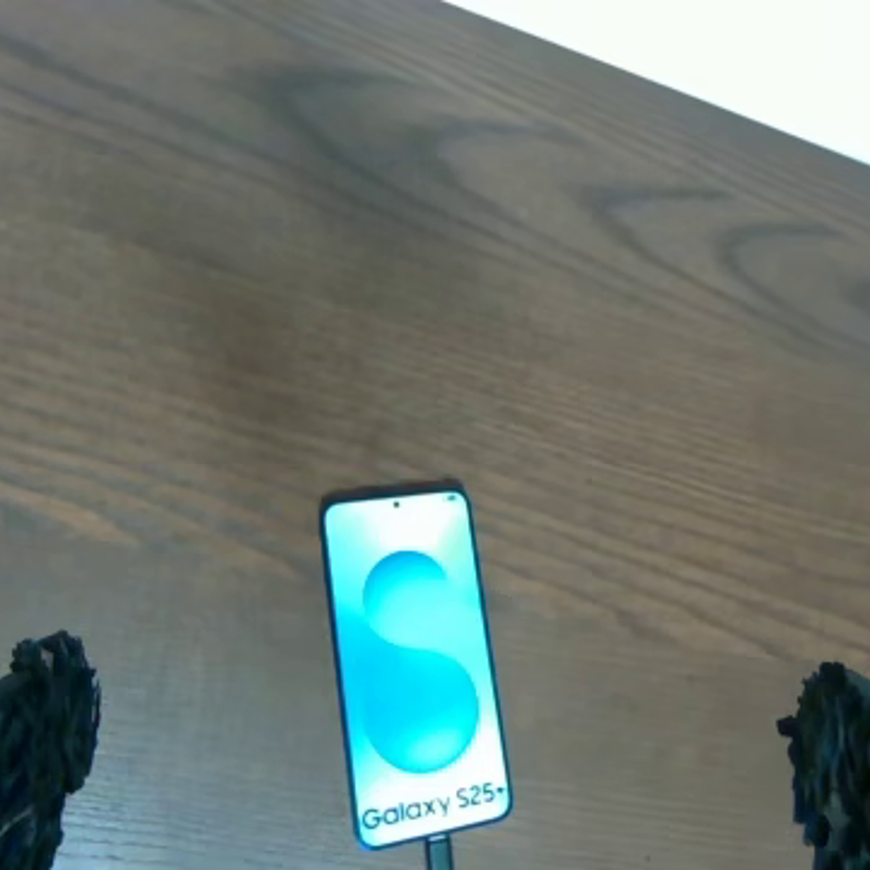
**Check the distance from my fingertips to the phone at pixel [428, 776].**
~0.291 meters

